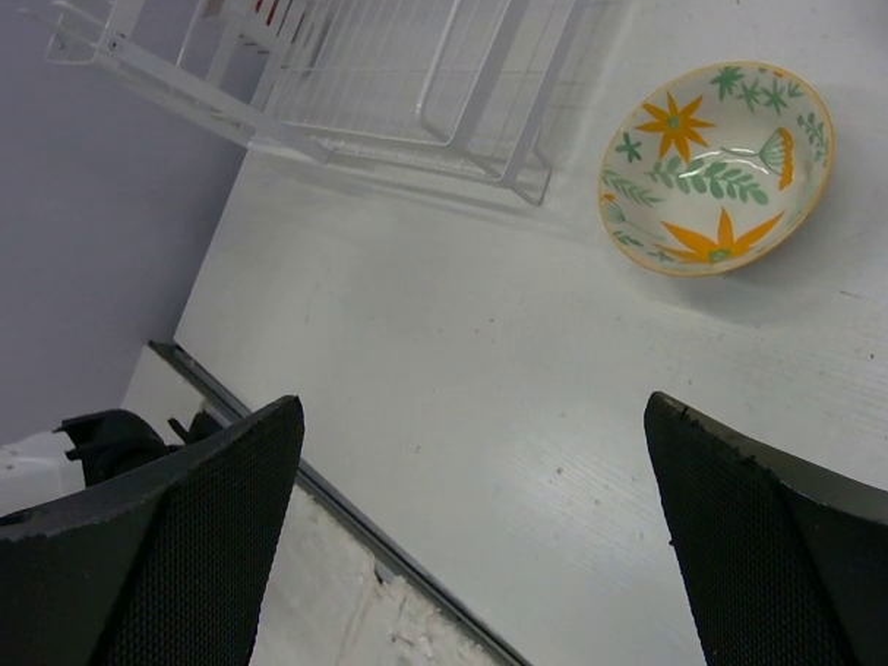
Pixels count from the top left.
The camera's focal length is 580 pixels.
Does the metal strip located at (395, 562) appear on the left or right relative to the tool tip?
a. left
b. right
a. left
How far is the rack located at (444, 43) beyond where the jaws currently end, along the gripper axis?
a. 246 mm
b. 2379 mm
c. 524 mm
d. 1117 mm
a. 246 mm
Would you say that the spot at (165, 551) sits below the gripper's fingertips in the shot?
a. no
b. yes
b. yes
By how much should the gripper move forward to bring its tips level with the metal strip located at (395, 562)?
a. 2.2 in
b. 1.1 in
a. 2.2 in
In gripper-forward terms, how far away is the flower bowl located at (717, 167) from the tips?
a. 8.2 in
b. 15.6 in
a. 8.2 in
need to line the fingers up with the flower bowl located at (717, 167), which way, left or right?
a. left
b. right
b. right
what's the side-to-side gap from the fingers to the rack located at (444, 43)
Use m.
Left 0.019 m
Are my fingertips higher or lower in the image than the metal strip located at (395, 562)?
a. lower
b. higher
b. higher
